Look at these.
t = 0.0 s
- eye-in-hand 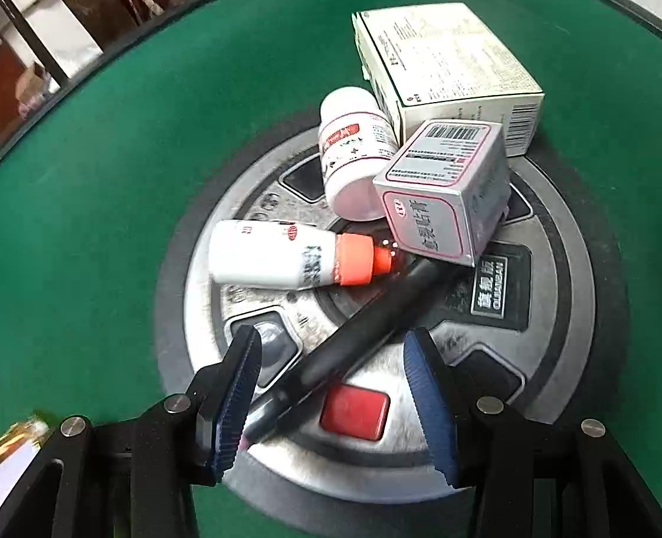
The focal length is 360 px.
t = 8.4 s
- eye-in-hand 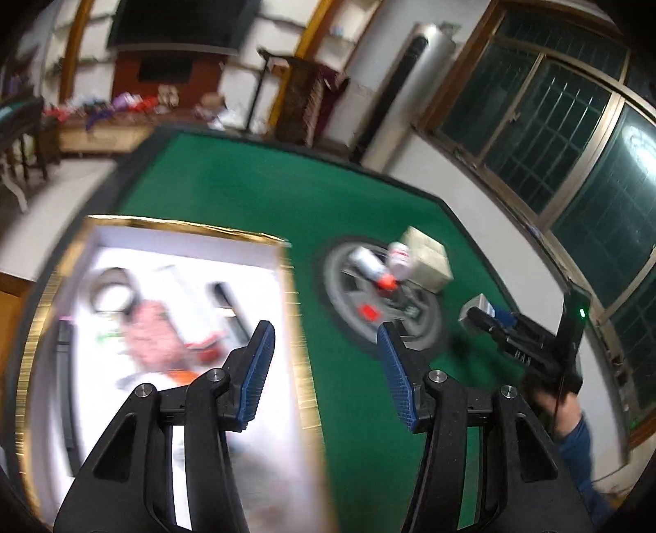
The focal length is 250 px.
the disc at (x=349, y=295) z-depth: 0.31 metres.
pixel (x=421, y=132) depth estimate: 1.77 metres.
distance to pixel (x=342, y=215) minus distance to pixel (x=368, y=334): 0.16 metres.
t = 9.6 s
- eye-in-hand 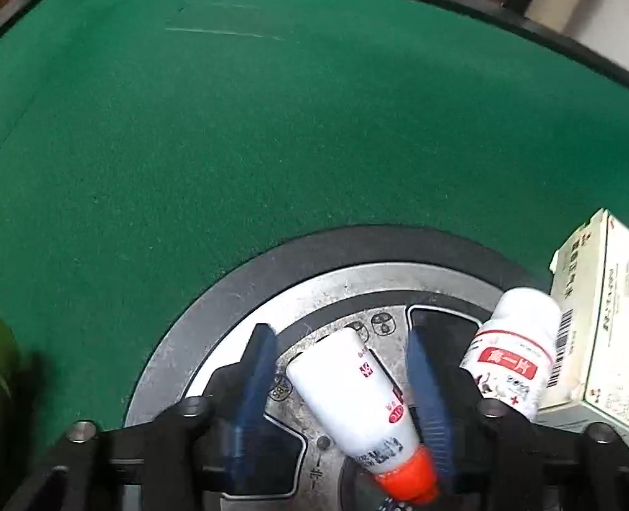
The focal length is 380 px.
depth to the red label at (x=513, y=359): 0.12 metres.
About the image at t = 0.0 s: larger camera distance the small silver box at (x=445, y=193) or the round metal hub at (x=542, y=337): The round metal hub.
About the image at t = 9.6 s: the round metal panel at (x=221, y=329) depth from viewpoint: 0.15 metres.
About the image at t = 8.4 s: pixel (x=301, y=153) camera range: 0.56 metres.
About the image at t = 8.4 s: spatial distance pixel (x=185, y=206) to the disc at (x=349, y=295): 0.25 metres.
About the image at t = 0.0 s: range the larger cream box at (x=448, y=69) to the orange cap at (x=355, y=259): 0.09 metres.
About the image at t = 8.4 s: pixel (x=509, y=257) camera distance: 1.12 metres.
